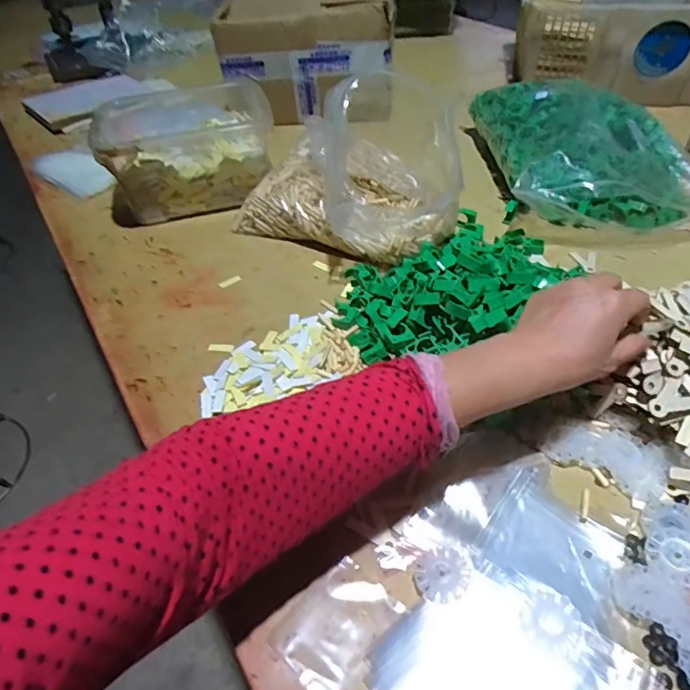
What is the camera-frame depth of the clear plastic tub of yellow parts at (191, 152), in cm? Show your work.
Edge pixels: (91, 153), (273, 120)
Real size parallel to the image plane ≈ 29.3 cm
Size in the image = √((273 - 91)² + (153 - 120)²) = 185 px
Focal length ≈ 500 px
Distance from the camera = focal length × real size / size in the image = 500 × 29.3 / 185 = 79.2 cm
